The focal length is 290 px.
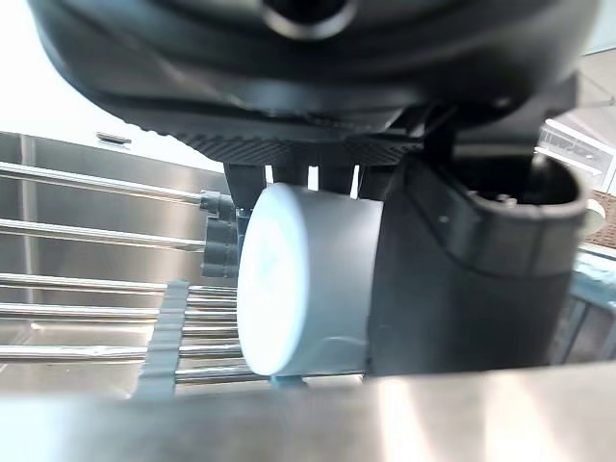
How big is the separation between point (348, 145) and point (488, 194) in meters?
0.035

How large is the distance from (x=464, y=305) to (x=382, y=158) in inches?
1.78

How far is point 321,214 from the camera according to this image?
0.089m

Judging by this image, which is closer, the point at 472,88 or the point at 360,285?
the point at 472,88

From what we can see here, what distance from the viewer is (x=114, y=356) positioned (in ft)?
0.540

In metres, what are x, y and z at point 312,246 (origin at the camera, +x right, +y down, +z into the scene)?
(-0.002, 0.000, 0.082)

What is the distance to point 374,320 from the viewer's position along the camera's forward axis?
70mm

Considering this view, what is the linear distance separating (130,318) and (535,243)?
0.252 metres

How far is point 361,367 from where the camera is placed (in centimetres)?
8.2

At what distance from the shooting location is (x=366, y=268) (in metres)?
0.083

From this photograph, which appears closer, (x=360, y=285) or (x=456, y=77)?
(x=456, y=77)

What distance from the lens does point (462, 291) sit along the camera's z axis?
0.049 meters

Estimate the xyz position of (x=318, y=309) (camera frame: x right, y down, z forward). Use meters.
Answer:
(-0.001, 0.018, 0.079)

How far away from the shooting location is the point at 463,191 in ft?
0.159

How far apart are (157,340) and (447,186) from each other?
5.50 inches

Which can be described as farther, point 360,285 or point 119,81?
point 360,285

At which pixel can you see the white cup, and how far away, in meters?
[308, 279], 0.079 meters

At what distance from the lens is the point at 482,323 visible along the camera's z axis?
49 mm
